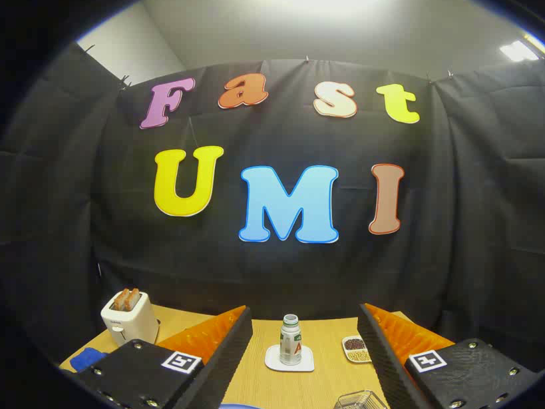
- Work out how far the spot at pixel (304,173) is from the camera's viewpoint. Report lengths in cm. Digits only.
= 78.3
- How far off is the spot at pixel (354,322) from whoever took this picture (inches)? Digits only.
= 26.7
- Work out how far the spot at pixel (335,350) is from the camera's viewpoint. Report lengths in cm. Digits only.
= 51.0
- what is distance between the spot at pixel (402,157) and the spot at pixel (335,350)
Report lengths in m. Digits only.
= 0.857
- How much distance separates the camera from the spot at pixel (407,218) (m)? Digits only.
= 0.733
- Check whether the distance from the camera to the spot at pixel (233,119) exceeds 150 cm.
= no
